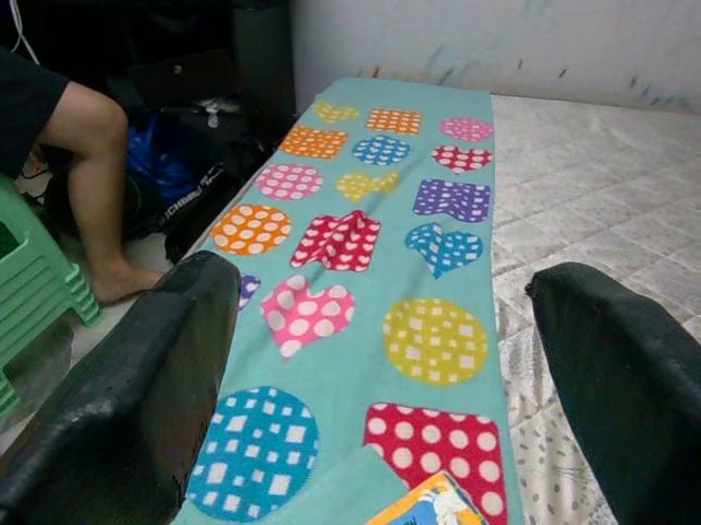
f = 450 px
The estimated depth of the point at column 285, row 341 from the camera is 55.1cm.
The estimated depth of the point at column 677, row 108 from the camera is 121.4cm.
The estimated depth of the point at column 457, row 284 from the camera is 63.7cm.
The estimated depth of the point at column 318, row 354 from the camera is 53.6cm.
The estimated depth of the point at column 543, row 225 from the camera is 76.6cm.
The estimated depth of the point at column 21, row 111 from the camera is 83.1cm.
